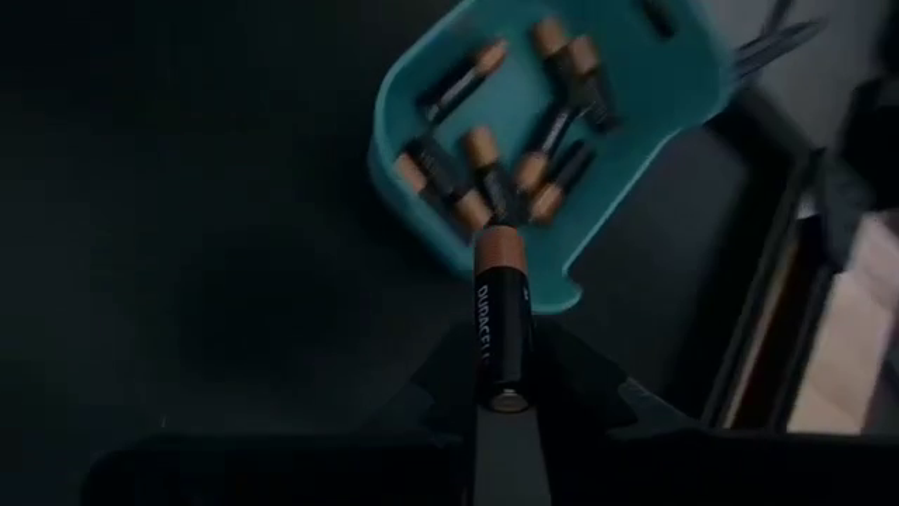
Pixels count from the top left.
> Which horizontal direction does the teal bin at column 669, row 72 take toward the dark copper-ended battery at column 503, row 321 in this image, right or left?
1) left
2) right
1)
> In the image, is the dark copper-ended battery down or up with respect to the teal bin at column 669, row 72?
1) down
2) up
1)
> would the teal bin at column 669, row 72 travel farther from the camera or closer to it on its way to the dark copper-ended battery?
1) farther
2) closer
2)
